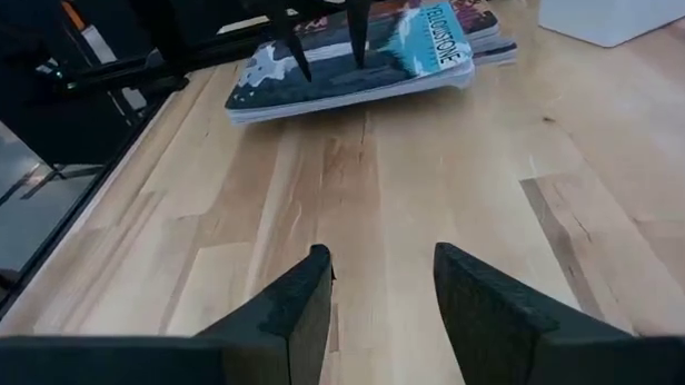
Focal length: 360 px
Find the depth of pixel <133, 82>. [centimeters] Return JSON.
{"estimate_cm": 54}
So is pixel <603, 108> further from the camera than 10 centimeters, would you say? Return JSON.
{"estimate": true}
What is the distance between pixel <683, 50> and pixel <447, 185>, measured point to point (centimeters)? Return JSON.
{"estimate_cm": 23}
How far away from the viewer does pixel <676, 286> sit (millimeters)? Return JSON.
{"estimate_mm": 160}
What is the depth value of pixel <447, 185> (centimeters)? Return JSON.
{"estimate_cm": 24}
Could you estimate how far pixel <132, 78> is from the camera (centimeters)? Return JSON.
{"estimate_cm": 54}
